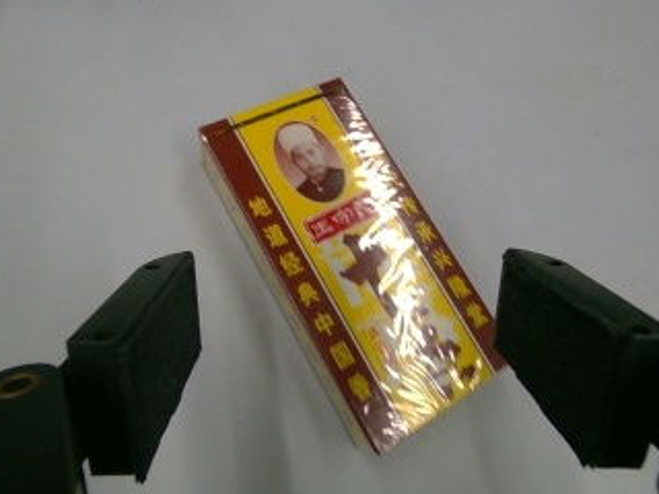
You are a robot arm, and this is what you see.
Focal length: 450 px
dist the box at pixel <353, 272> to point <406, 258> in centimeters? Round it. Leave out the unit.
2

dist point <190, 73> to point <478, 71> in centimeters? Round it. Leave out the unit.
14

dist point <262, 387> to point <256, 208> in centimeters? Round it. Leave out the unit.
6

